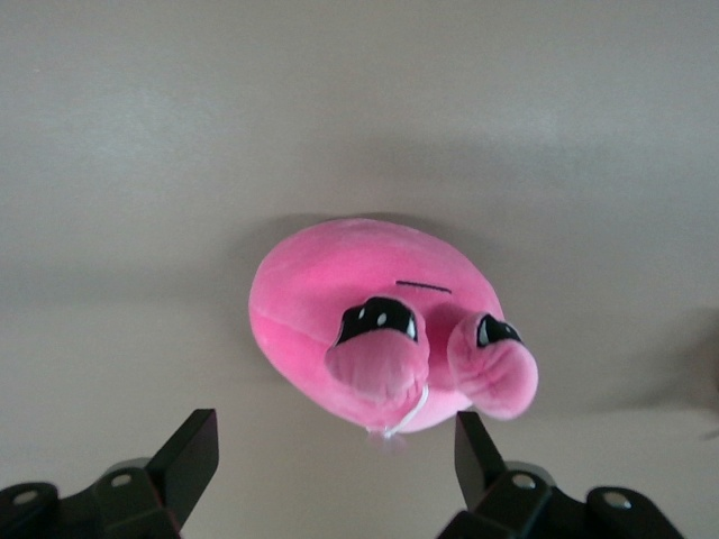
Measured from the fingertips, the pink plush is 3 inches away.
